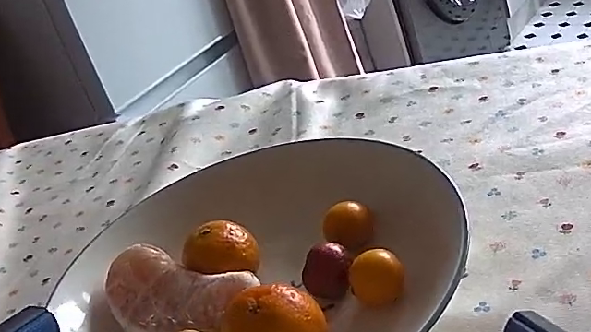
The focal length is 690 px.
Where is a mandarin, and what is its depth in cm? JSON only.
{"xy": [223, 247], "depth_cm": 33.4}
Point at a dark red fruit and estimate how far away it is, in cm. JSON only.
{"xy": [325, 267], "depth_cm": 31.3}
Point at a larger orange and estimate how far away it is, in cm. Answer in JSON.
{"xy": [274, 330], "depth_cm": 27.1}
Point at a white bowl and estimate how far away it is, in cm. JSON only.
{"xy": [429, 187], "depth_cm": 32.3}
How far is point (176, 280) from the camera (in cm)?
32.9
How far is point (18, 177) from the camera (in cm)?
61.0
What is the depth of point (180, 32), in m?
1.26
